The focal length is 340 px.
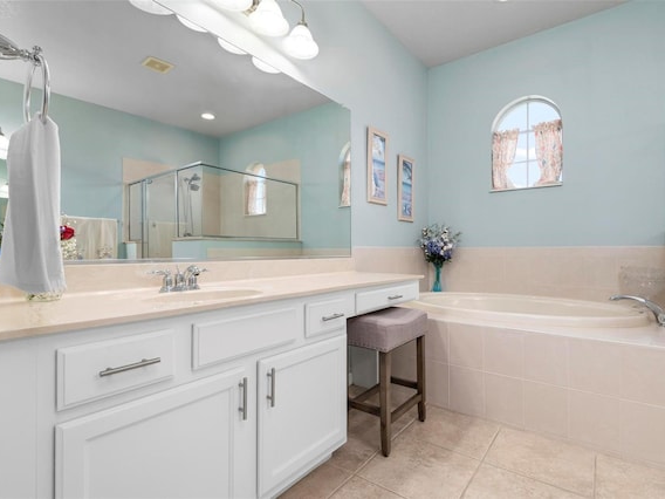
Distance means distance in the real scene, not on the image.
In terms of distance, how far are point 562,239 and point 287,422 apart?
265 cm

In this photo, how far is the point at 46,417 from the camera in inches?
29.4

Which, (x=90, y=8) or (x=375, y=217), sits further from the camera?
(x=375, y=217)

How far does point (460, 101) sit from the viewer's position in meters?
3.27

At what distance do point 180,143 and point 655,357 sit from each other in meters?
2.36

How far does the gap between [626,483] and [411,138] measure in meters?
2.75

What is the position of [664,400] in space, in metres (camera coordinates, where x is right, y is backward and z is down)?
(1.48, -1.46, 0.67)

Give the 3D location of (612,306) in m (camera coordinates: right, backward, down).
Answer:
(2.03, -2.37, 0.41)

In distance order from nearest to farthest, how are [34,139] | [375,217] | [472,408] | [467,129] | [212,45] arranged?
[34,139] → [212,45] → [472,408] → [375,217] → [467,129]

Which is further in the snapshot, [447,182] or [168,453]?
[447,182]

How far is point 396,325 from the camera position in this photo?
5.42ft

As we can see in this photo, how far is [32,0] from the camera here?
1172 millimetres

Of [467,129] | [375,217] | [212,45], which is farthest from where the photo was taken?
[467,129]

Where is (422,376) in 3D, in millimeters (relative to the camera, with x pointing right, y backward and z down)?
(507, -1899, 714)

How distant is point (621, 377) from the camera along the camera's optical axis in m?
1.56

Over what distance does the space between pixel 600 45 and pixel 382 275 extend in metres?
2.57

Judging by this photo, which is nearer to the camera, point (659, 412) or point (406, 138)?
point (659, 412)

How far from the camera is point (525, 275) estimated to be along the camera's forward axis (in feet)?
9.51

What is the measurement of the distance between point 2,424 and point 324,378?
0.97 meters

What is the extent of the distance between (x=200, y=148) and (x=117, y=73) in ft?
1.33

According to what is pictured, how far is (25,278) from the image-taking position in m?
0.84

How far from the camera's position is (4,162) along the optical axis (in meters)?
1.05

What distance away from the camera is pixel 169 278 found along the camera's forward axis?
1458mm
